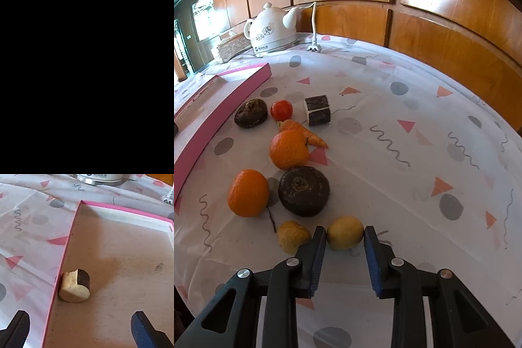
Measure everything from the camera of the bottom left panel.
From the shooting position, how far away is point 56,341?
0.17 metres

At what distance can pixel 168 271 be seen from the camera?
0.854 feet

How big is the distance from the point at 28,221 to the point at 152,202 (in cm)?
28.0

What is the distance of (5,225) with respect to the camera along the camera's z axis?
288mm

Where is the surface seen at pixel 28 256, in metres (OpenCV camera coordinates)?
(-0.082, -0.006, 0.243)

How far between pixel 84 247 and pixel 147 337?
7.91 inches

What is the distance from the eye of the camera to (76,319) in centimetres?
18.8

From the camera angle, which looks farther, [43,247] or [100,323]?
[43,247]

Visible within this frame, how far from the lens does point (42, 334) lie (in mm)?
174

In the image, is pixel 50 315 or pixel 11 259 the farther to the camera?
pixel 11 259

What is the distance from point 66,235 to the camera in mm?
289

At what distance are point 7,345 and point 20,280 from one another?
0.497 feet

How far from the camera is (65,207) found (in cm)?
34.7

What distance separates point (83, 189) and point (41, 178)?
0.410 feet

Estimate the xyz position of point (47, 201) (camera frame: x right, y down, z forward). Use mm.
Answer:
(-83, -126, 354)

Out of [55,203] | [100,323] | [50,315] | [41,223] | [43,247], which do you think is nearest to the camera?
[50,315]

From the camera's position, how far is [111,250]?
0.895 feet

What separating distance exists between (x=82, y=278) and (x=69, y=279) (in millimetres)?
14

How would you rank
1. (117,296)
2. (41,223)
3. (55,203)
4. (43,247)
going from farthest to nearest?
(55,203) > (41,223) > (43,247) > (117,296)

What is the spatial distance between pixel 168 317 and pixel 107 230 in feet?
0.57

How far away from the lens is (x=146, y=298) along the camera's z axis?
22.1cm

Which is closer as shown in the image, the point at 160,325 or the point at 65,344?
the point at 65,344

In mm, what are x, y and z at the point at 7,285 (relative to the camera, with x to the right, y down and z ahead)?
(-98, 30, 206)
